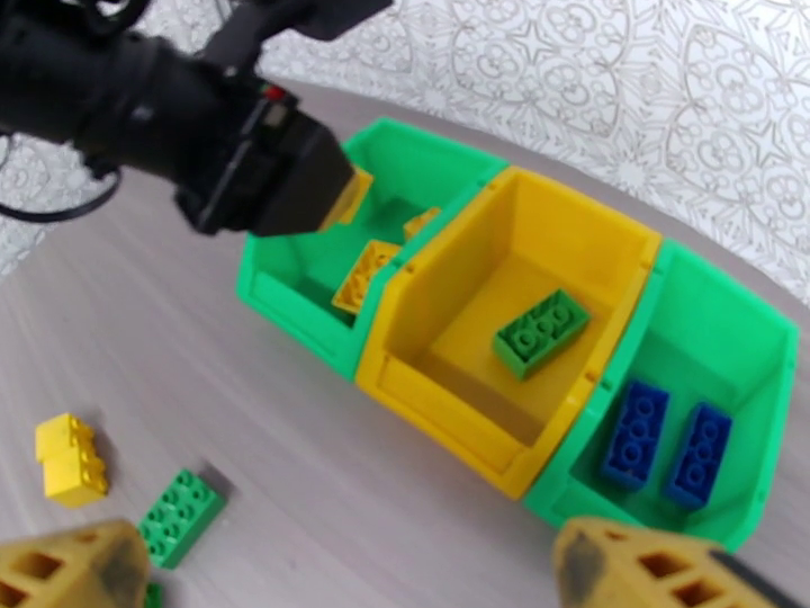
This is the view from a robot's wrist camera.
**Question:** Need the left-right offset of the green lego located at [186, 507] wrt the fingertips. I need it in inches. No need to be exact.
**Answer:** 4 inches left

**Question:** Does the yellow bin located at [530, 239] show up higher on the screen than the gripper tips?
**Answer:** Yes

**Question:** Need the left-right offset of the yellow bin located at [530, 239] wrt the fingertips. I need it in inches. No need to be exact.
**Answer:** 5 inches right

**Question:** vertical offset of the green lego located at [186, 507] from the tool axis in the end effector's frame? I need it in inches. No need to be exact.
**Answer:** 5 inches down

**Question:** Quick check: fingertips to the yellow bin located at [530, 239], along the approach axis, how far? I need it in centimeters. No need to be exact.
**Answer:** Approx. 26 centimeters

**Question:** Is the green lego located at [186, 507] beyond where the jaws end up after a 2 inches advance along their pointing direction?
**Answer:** Yes

